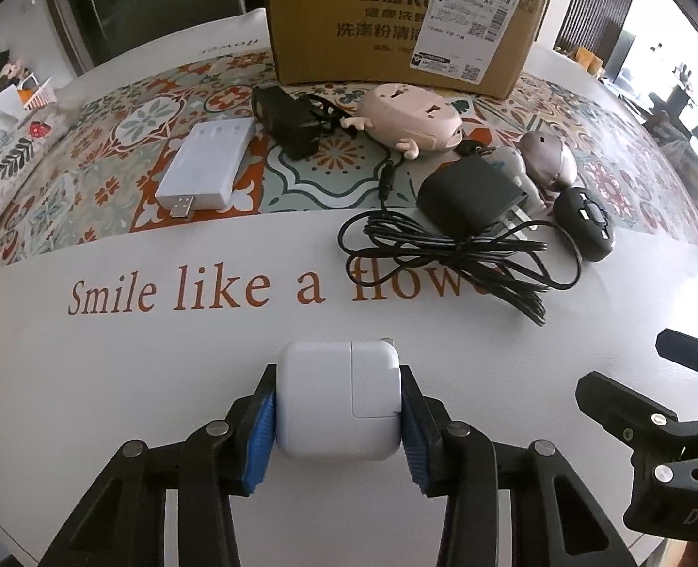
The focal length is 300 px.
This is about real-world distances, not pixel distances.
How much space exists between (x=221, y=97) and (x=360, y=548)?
13.62 inches

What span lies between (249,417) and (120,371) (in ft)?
0.337

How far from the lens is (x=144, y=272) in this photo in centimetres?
14.5

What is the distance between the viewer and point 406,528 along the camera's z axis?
9.8 centimetres

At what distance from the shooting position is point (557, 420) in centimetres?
11.9

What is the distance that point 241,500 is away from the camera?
0.101 metres

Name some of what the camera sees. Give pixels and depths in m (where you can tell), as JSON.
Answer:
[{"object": "white charger cube", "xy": [339, 401], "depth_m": 0.094}, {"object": "cardboard box", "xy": [399, 27]}]

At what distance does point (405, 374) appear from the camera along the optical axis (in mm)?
105

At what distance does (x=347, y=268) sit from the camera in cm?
15.0

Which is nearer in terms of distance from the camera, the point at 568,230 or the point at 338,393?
the point at 338,393

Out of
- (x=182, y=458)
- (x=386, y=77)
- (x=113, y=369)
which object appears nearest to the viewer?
(x=182, y=458)

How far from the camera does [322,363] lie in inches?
3.90

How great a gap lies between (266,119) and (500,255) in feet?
0.566

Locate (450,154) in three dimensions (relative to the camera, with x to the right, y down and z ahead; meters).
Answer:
(0.073, -0.093, 0.192)

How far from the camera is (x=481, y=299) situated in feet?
0.479

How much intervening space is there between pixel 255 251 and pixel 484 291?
0.124m

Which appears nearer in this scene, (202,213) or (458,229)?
(458,229)

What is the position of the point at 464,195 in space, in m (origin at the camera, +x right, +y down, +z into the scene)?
(0.059, -0.045, 0.139)
